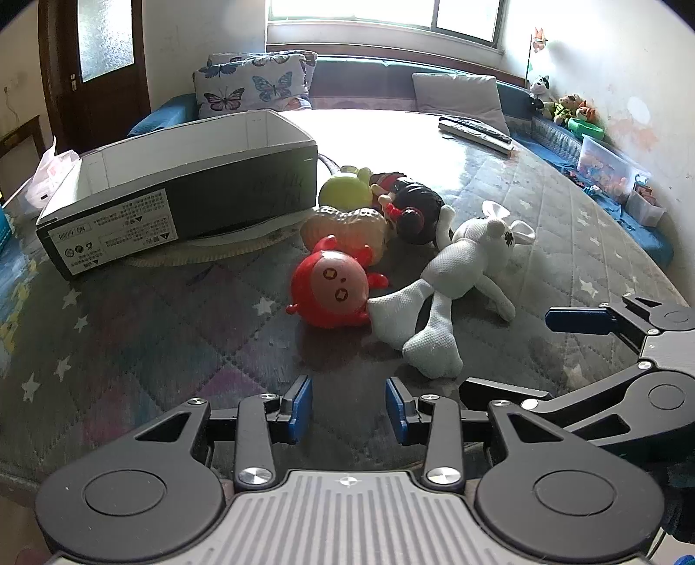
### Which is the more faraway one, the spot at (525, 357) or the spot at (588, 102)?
the spot at (588, 102)

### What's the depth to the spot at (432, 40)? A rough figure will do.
76 inches

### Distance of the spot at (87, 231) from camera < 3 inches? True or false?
false

